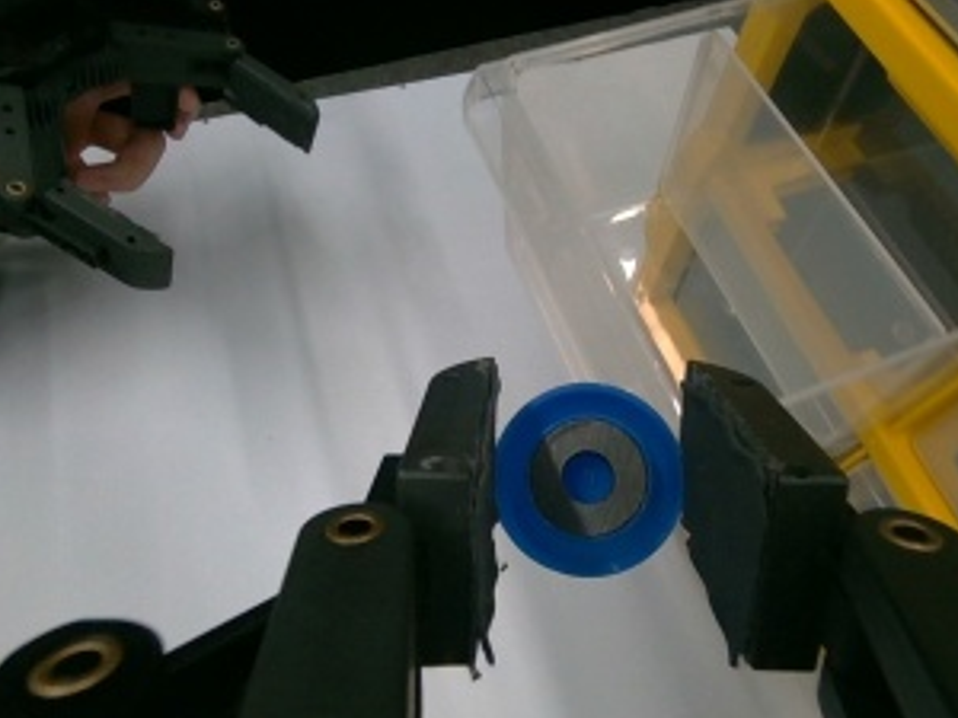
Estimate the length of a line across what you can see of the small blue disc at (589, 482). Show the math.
Real size ~ 2.4 cm
Edges: (589, 384), (589, 575)
Size in the image = 575 - 384 = 191 px
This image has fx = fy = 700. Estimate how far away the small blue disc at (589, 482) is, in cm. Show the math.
Distance from the camera = focal length * real size / size in the image = 700 * 2.4 / 191 = 8.8 cm
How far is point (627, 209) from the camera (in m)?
0.267
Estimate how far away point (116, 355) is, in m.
0.358
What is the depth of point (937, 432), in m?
0.215
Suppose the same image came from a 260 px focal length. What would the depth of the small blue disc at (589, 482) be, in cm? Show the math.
Distance from the camera = focal length * real size / size in the image = 260 * 2.4 / 191 = 3.3 cm
